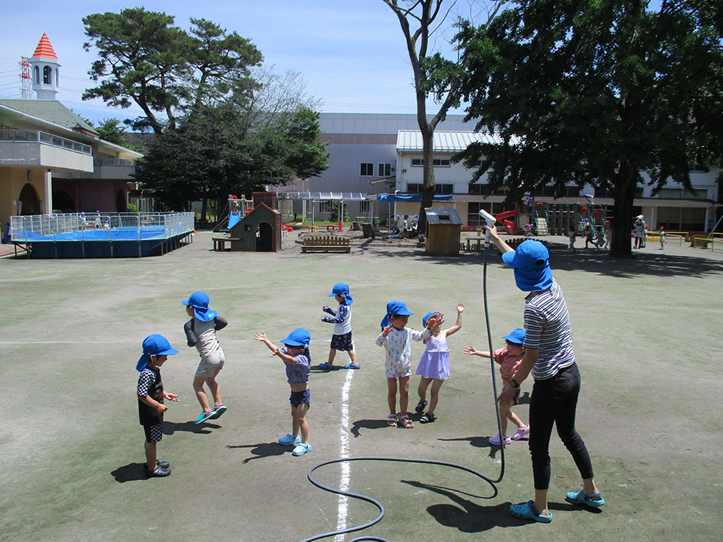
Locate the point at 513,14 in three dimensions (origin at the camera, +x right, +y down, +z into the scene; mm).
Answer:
(7239, -12264, 26969)

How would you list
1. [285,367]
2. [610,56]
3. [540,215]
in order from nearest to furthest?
[285,367] → [610,56] → [540,215]

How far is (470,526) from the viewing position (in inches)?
162

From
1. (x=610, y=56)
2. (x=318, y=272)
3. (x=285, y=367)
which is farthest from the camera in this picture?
(x=610, y=56)

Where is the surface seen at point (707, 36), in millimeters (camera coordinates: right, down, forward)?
(13084, -8862, 21345)

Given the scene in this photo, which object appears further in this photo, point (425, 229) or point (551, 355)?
point (425, 229)

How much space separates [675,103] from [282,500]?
24300 mm

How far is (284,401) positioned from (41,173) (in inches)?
1241

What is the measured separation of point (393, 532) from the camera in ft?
13.2

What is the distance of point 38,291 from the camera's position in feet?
49.1

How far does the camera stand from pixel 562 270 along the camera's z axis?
2096 cm

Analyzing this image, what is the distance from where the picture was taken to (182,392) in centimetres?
713

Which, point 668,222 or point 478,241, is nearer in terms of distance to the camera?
point 478,241

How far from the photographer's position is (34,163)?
1089 inches

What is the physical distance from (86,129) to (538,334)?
4555cm

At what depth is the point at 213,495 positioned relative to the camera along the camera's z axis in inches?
180

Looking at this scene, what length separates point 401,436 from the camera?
5.78m

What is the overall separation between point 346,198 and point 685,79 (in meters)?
35.0

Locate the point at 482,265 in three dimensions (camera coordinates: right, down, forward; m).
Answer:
(4.90, -0.21, 22.94)

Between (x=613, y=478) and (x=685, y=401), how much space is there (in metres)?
2.75

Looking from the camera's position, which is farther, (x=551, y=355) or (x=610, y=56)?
(x=610, y=56)

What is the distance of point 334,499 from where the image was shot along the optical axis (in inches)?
177

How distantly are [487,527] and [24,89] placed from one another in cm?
6309
